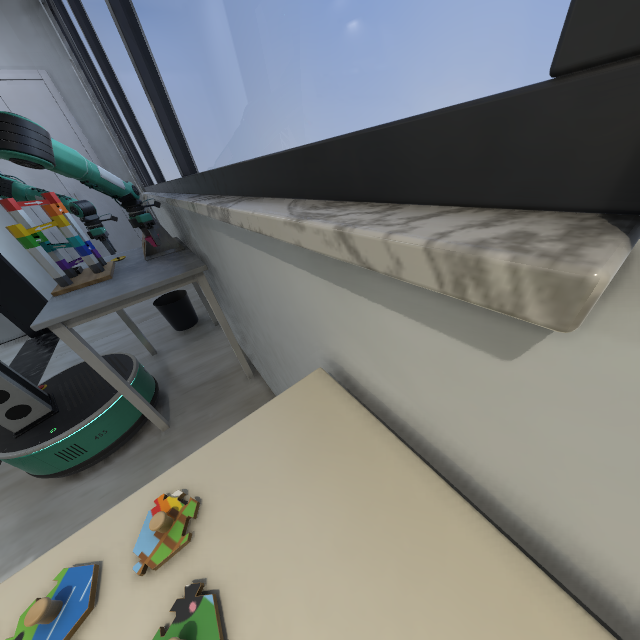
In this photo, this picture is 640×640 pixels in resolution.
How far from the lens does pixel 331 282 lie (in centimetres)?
24.1

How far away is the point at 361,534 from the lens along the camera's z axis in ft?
0.606

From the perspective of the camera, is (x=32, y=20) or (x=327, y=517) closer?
(x=327, y=517)

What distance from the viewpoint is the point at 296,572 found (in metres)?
0.173

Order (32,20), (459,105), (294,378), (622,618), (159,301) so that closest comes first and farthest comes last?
(459,105) < (622,618) < (294,378) < (159,301) < (32,20)

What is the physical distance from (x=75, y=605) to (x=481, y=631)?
291 millimetres

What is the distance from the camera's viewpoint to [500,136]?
0.111 m

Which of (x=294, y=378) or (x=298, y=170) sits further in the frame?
(x=294, y=378)

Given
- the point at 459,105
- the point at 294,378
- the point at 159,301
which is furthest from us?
the point at 159,301

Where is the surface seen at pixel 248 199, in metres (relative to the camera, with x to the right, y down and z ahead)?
(-0.114, -0.192, 0.358)

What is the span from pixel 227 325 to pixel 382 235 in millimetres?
1124

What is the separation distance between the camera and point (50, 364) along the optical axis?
70.81 inches

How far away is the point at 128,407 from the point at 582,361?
1.490 meters

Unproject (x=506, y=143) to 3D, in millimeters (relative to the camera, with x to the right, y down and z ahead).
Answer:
(92, -87, 110)

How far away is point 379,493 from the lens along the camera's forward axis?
20.5cm

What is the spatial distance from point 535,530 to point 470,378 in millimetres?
133

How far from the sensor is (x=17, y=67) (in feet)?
7.058

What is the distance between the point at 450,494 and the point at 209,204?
1.665 feet

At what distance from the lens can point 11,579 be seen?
195 mm

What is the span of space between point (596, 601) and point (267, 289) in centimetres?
48.1

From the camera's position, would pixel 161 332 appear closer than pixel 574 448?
No

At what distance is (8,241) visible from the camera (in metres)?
2.165

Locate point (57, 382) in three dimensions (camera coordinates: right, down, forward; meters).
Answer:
(-1.375, 0.327, 1.176)
